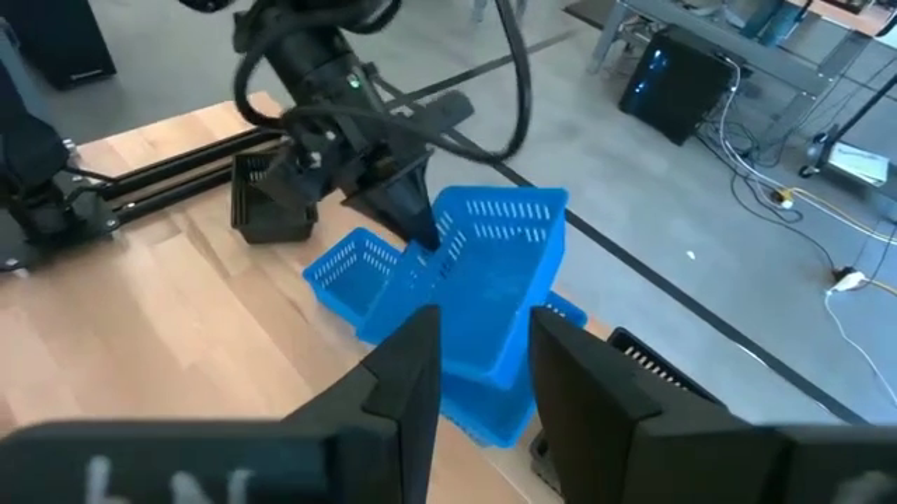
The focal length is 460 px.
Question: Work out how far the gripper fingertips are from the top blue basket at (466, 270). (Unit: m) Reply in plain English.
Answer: Looks like 0.275 m.

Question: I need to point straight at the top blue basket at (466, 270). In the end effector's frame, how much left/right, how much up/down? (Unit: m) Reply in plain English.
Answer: The gripper should go 0.002 m to the right and 0.095 m down.

